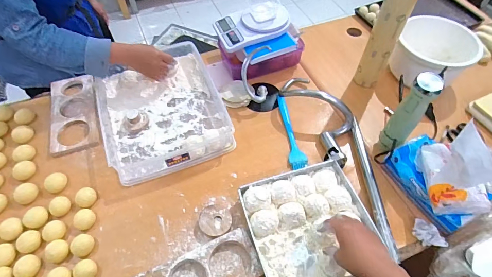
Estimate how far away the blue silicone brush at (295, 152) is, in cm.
74.6
